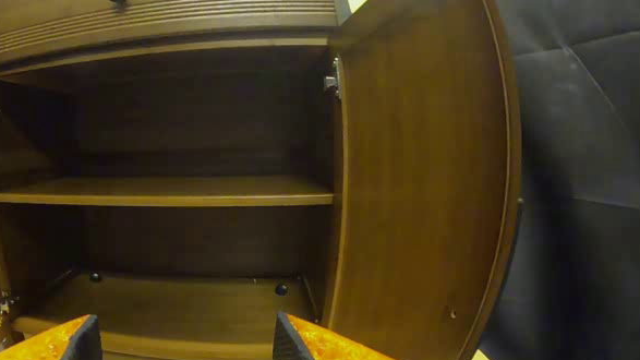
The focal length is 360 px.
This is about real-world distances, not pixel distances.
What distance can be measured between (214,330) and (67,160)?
51.6cm

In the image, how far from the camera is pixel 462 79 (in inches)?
7.55

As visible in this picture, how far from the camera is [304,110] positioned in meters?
0.757

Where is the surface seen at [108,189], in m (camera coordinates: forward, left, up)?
(0.460, 0.315, -0.017)

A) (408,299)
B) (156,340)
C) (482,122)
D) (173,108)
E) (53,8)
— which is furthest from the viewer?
(173,108)

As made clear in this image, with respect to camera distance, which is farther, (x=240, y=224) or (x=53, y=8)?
(x=240, y=224)

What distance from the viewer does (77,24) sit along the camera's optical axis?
1.118ft

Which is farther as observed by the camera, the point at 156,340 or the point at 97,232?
the point at 97,232

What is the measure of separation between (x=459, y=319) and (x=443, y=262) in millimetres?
46

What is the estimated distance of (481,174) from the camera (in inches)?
7.32

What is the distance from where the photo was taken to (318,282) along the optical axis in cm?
58.4

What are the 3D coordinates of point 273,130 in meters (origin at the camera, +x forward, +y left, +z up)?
(0.757, 0.099, 0.122)

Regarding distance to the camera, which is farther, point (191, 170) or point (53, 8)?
point (191, 170)

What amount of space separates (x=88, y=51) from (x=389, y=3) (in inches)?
14.49

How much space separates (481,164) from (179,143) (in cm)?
66.9

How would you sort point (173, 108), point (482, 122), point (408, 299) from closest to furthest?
1. point (482, 122)
2. point (408, 299)
3. point (173, 108)

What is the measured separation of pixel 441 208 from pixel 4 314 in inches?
25.35

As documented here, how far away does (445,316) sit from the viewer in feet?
0.686

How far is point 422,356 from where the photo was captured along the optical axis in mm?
226

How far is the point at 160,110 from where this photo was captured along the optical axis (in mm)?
695

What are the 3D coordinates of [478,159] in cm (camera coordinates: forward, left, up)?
(18.8, -9.3, 1.2)

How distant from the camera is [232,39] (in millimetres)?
389

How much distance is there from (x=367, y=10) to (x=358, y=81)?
0.090 m
